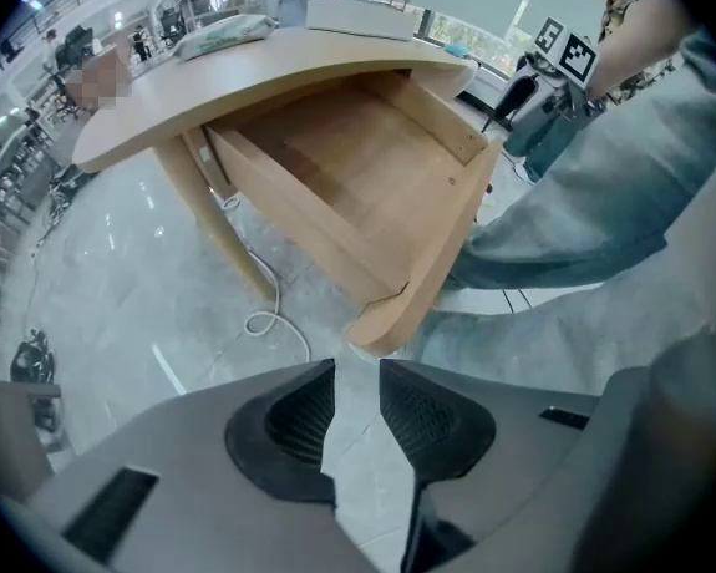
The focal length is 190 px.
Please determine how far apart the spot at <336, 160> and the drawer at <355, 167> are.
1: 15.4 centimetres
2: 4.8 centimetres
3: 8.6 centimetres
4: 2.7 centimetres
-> 4
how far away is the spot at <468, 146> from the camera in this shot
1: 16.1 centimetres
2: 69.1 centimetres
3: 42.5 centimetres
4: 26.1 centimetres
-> 4
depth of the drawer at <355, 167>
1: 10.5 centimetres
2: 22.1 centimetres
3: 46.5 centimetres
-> 2
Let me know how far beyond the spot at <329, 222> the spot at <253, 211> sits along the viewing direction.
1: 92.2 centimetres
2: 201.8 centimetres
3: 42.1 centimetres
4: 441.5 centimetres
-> 3
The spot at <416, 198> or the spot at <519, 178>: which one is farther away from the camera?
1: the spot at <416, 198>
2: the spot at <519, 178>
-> 2
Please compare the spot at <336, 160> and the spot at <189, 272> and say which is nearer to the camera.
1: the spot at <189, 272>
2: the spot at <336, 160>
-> 2
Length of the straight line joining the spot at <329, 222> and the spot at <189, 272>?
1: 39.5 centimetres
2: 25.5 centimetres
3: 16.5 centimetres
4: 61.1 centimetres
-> 4
